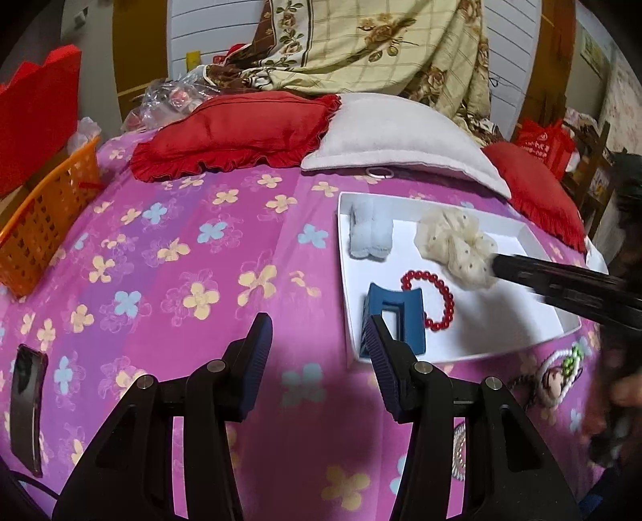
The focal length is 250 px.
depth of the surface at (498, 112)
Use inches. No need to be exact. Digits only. 33
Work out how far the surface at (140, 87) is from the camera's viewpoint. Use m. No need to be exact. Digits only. 0.71
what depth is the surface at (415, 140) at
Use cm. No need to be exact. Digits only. 36
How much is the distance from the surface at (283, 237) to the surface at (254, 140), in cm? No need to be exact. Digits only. 22
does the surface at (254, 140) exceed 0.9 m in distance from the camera no
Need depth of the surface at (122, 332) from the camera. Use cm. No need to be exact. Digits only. 18
